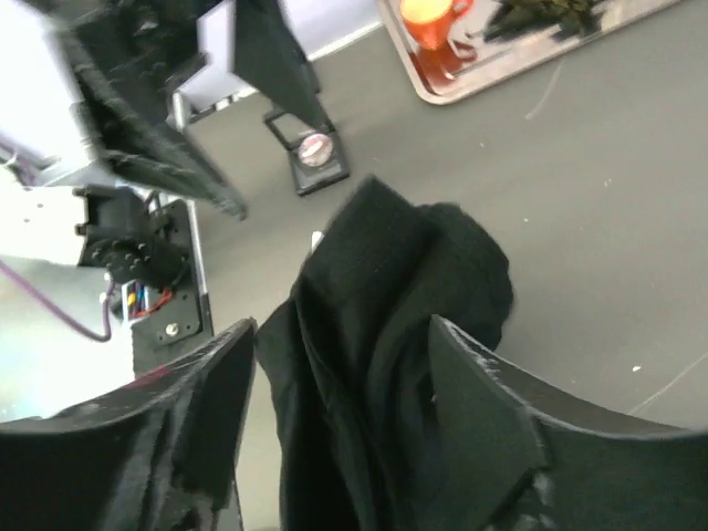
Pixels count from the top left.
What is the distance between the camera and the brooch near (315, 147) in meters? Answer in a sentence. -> The camera sees the brooch near (315, 147) at a depth of 0.547 m.
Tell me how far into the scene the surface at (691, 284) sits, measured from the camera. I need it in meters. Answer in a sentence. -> The depth of the surface at (691, 284) is 0.378 m.
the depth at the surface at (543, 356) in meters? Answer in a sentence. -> From where the picture was taken, the surface at (543, 356) is about 0.397 m away.
